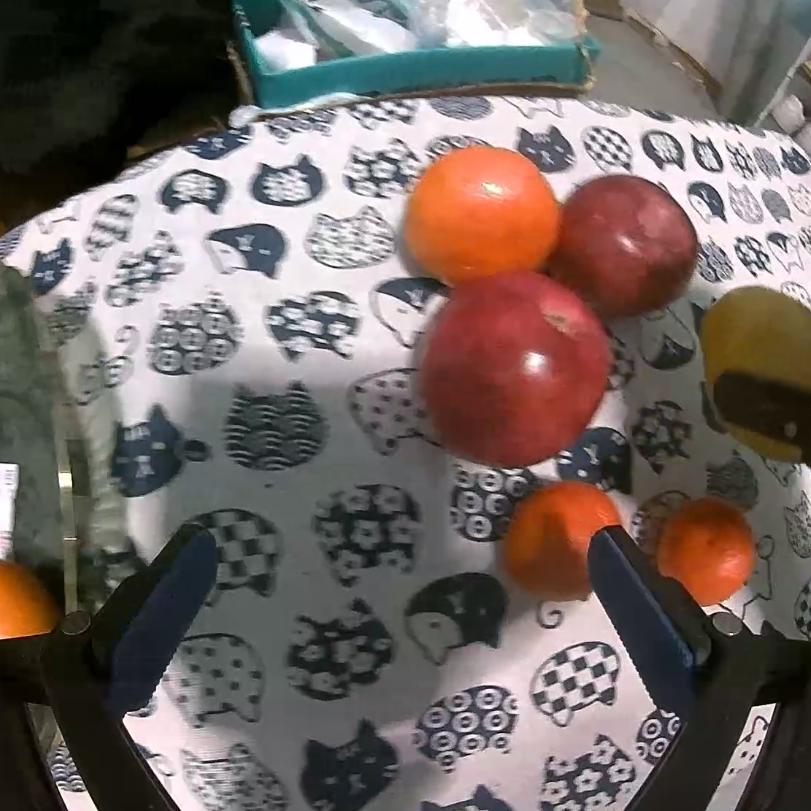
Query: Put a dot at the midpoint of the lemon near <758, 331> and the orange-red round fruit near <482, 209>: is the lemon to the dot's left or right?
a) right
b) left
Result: a
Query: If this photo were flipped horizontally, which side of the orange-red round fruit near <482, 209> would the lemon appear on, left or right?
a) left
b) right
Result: a
